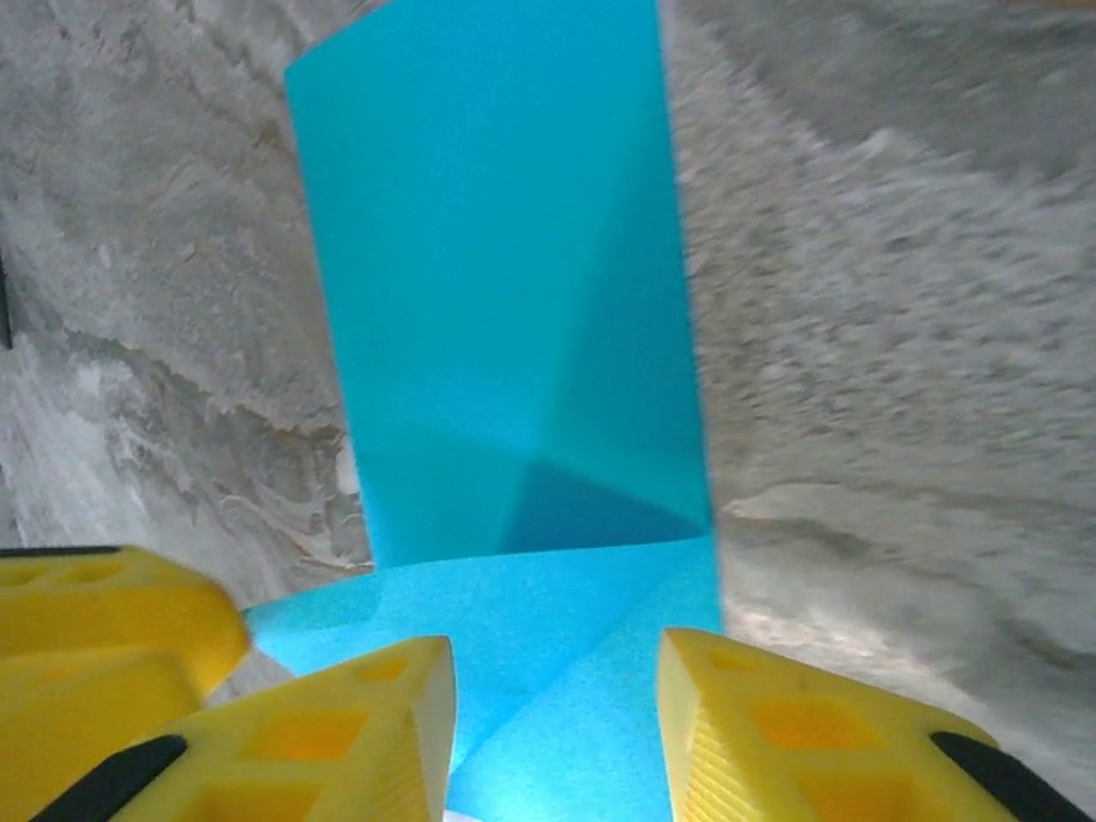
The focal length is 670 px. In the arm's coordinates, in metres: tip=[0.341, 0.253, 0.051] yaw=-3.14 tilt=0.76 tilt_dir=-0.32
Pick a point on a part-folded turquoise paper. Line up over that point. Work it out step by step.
Part-folded turquoise paper: pixel (485, 137)
Spot straight below the gripper: (684, 580)
Offset right in the image ≈ -0.043 m
Offset up in the image ≈ 0.078 m
Image right, in the arm's axes = (cos(yaw), sin(yaw)) = (cos(-3.14), sin(-3.14)) = (-1.000, -0.002)
Image up, in the arm's axes = (-sin(yaw), cos(yaw)) = (0.002, -1.000)
Move = offset right · image right + offset up · image up = -0.043 · (-1.000, -0.002) + 0.078 · (0.002, -1.000) = (0.043, -0.078) m
Goal = tip + move = (0.341, 0.253) + (0.043, -0.078) = (0.384, 0.175) m
Length of the move = √(0.043² + (-0.078)²) = 0.089 m
Lined up before the move (within 0.02 m)? 0.089 ≥ 0.02, so no
